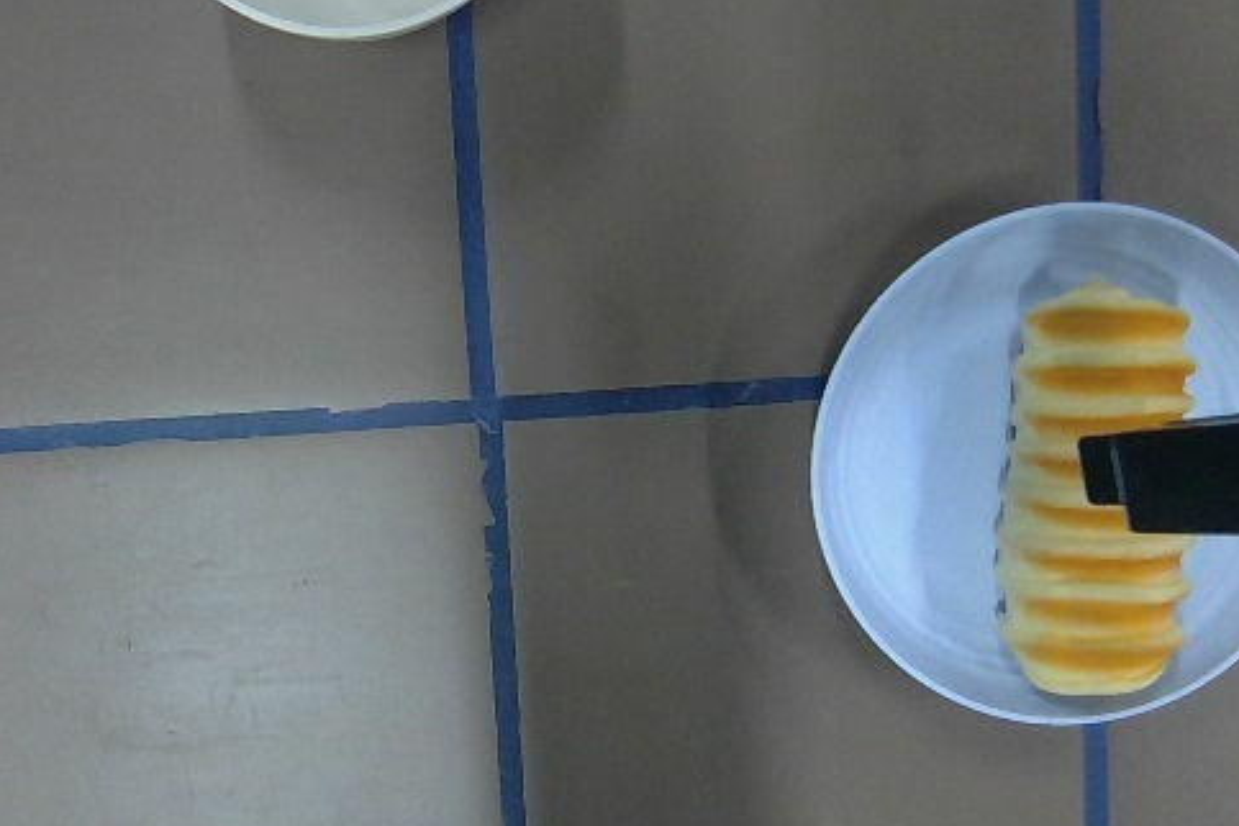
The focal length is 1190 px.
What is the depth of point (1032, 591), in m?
0.452
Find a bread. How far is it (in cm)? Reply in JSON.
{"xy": [1096, 588], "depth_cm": 44.1}
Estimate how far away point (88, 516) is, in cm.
48.4
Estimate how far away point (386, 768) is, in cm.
49.3
